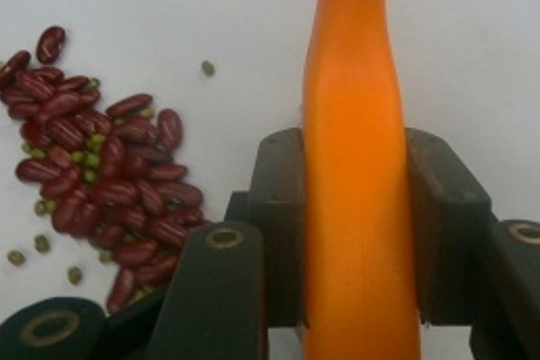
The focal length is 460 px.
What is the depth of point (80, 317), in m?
0.06
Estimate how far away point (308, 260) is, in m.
0.09
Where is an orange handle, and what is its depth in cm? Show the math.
Location: (361, 333)
Opposite edges: (306, 171), (405, 171)
Size in the image = 405 - 306 = 99 px
Actual size ≈ 1.9 cm
Distance = focal length * actual size / size in the image = 460 * 1.9 / 99 = 8.8 cm
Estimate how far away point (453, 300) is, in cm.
8.1
